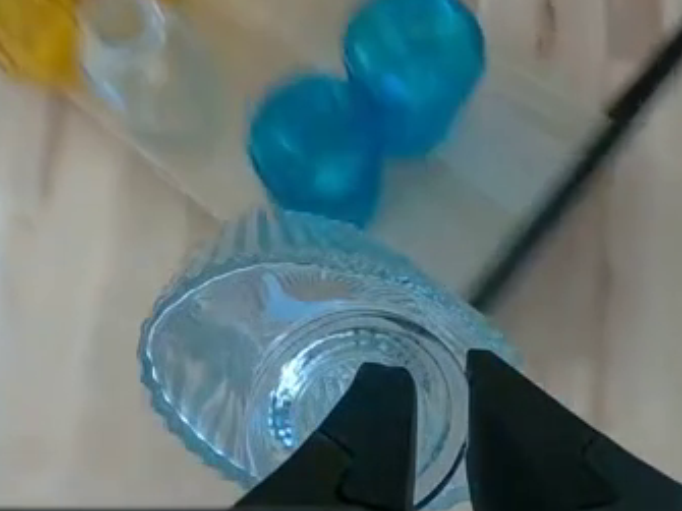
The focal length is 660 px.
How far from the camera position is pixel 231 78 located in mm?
401

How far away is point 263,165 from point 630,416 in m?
0.270

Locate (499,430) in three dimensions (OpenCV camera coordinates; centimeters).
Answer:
(1.9, 2.0, 7.6)

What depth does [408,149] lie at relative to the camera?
35.8 centimetres

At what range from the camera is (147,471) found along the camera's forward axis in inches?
15.60

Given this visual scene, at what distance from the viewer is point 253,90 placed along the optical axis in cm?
39.9

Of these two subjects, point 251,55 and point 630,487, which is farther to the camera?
point 251,55

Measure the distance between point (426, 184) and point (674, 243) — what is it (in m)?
0.173

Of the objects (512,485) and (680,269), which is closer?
(512,485)

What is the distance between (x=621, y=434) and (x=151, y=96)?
33.1 centimetres

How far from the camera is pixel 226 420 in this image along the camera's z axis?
0.106 m

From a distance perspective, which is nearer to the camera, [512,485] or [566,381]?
[512,485]

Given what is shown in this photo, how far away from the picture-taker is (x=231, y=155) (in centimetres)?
39.1

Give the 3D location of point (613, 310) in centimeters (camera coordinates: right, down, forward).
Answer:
(17.3, 3.5, 40.7)

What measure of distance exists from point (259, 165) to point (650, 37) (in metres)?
0.312

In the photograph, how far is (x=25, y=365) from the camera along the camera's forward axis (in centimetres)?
41.3

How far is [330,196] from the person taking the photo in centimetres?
30.4

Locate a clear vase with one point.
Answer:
(247, 353)
